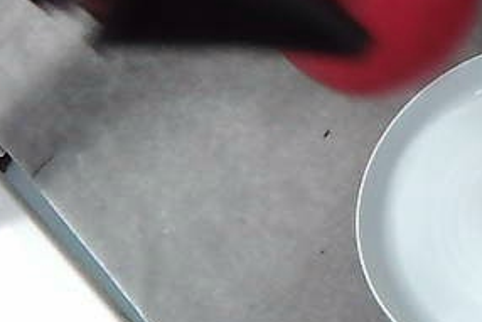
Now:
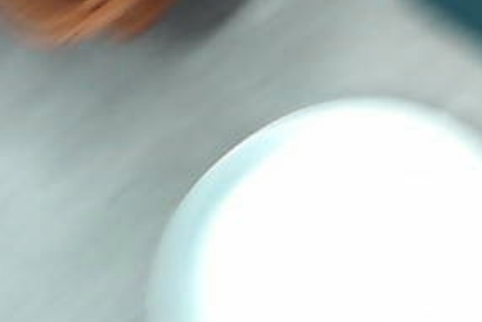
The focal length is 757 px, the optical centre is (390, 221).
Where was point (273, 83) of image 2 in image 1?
[473, 30]
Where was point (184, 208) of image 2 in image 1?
[388, 130]
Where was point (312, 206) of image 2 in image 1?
out of view
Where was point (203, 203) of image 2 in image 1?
[405, 127]
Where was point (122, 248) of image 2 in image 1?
[328, 173]
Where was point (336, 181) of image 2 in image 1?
out of view
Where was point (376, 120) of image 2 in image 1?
out of view
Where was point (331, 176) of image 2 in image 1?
out of view
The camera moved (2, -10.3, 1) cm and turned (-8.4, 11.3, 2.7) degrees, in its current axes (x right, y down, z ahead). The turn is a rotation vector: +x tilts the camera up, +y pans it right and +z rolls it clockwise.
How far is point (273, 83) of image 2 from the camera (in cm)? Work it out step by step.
Match in image 1: (473, 30)
Lens distortion: small
With the camera's turn undone = (473, 30) rotated by (8.4, -11.3, -2.7) degrees = (311, -94)
Parallax in y = -94 − 83 = -177 px
Pixels from centre = -94 − 221 = -315 px
Depth = (focal length × move down − pixels from centre × move ahead) / parallax = (757 × (-10.3) − (-315) × 1) / (-177) = (-7797.1 − (-315)) / (-177) = -7482.1 / (-177) = 42.3 cm
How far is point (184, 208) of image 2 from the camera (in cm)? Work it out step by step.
Match in image 1: (388, 130)
Lens distortion: small
With the camera's turn undone = (388, 130) rotated by (8.4, -11.3, -2.7) degrees = (227, 15)
Parallax in y = 15 − 208 = -193 px
Pixels from centre = 15 − 221 = -206 px
Depth = (focal length × move down − pixels from centre × move ahead) / parallax = (757 × (-10.3) − (-206) × 1) / (-193) = (-7797.1 − (-206)) / (-193) = -7591.1 / (-193) = 39.3 cm
